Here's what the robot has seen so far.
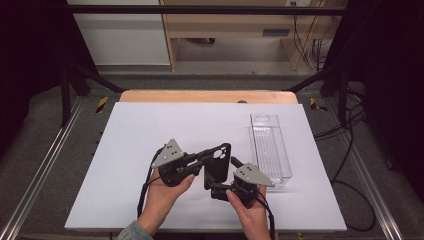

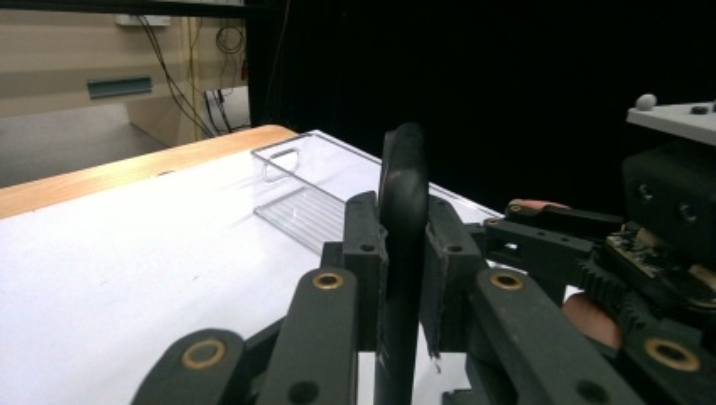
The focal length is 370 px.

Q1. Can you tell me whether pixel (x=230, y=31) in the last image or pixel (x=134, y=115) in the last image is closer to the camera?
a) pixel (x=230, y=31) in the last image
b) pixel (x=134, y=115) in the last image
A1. a

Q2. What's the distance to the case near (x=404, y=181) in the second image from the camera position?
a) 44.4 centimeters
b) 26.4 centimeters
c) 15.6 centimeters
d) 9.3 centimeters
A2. d

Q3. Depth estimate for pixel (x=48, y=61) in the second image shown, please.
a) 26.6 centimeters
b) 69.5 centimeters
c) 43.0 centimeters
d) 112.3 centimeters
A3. d

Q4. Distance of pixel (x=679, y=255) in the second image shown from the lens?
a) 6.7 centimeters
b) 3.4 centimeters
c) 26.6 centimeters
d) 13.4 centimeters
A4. d

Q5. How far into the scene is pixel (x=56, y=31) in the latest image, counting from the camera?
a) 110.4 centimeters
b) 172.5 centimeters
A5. a

